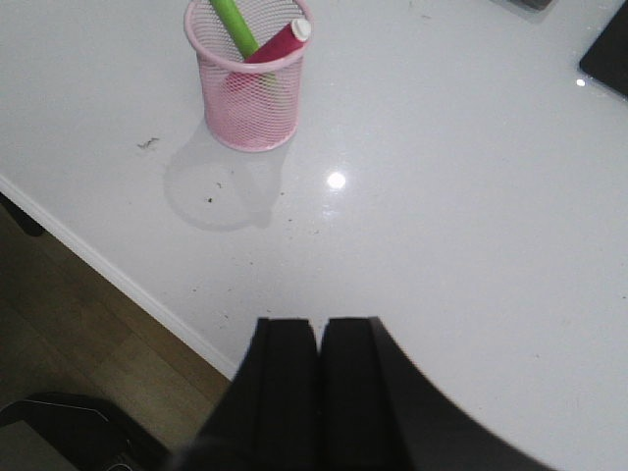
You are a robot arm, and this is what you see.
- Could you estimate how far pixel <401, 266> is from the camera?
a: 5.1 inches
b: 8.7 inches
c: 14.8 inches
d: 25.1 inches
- c
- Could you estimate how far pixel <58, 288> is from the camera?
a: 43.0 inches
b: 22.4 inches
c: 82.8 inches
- a
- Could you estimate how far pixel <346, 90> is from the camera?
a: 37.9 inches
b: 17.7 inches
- b
